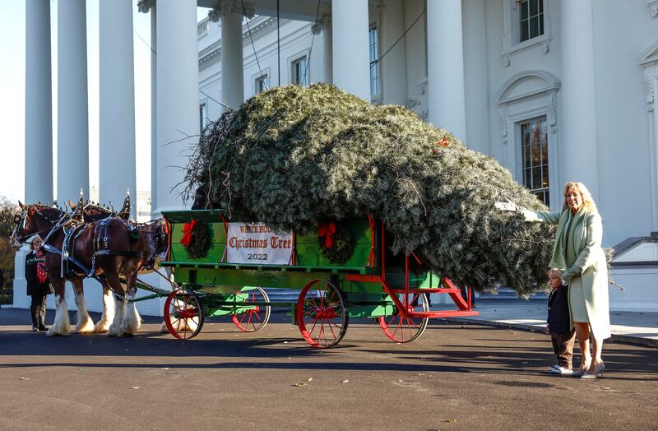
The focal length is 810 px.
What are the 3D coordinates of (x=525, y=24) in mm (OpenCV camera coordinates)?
(5679, -5513, 23484)

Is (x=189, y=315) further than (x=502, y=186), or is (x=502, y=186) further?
(x=189, y=315)

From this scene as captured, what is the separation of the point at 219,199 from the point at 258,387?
12.7ft

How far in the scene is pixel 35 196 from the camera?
84.8ft

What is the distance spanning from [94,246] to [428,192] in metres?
6.44

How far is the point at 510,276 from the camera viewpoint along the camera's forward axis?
332 inches

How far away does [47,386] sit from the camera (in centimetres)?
812

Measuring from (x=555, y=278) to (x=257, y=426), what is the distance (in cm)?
357

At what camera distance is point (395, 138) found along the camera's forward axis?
32.0 feet

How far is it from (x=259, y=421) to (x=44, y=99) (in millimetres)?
22782

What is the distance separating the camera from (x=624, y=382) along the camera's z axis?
7621 mm

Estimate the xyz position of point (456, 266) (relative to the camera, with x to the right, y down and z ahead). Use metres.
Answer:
(1.36, 0.54, 8.64)

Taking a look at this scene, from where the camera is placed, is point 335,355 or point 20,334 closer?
point 335,355

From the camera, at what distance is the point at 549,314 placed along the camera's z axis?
8250 mm

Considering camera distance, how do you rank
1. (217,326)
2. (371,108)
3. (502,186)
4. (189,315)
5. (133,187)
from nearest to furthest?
(502,186), (371,108), (189,315), (217,326), (133,187)

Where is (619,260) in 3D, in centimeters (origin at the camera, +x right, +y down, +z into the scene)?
(615, 95, 1723)

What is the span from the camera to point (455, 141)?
984 centimetres

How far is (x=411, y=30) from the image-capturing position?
27484mm

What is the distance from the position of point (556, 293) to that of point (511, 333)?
476cm

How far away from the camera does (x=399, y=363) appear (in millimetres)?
9164

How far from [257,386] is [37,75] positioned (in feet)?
71.0

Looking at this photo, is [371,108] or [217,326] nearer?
[371,108]

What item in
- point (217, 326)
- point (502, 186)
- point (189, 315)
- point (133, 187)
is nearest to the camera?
point (502, 186)
